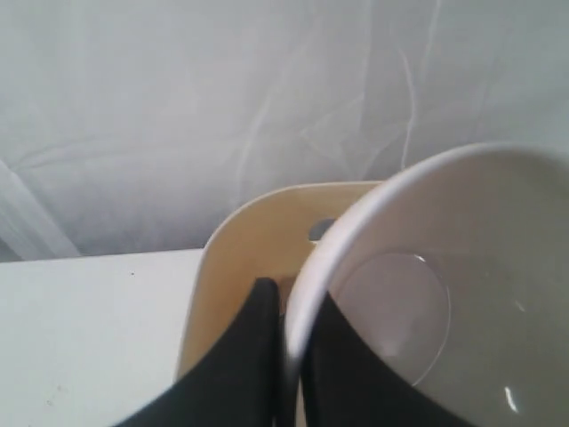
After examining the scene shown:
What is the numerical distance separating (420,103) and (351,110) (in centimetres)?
5.2

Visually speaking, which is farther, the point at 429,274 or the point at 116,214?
the point at 116,214

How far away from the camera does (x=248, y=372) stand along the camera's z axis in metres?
0.074

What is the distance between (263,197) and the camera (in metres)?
0.221

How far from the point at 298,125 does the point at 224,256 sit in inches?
6.08

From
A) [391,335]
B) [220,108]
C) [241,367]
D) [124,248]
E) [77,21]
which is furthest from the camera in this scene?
[124,248]

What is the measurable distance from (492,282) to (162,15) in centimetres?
23.4

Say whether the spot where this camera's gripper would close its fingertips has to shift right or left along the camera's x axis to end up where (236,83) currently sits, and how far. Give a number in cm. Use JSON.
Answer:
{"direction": "left", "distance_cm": 3.5}

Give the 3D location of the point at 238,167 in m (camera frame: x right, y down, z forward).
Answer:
(-0.038, -0.022, 0.370)

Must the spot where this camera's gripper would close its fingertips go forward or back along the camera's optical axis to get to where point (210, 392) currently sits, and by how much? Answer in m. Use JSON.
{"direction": "back", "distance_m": 0.052}

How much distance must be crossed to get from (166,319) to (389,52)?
9.80 inches

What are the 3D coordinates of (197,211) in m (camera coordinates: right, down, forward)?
(-0.080, 0.017, 0.409)

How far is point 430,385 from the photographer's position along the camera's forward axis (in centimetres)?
15.9

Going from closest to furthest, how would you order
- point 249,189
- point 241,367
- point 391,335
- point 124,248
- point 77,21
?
point 241,367, point 391,335, point 77,21, point 249,189, point 124,248

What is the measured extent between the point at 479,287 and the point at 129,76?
10.03 inches

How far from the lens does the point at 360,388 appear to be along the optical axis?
69 millimetres

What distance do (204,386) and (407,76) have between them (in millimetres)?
285

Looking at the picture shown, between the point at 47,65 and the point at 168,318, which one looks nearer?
the point at 47,65

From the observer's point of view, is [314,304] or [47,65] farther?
[47,65]

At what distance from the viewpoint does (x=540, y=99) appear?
1.088 feet

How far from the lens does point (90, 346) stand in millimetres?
317

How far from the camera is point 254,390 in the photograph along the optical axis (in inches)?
2.67

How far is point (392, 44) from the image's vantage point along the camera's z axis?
290 mm

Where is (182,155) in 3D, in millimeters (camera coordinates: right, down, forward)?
(-83, -31, 359)

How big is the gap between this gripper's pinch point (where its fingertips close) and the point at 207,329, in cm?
9.1

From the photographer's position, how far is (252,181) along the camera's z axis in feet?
1.256

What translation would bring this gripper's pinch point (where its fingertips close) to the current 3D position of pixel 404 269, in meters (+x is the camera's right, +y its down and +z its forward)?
(0.042, -0.005, 0.037)
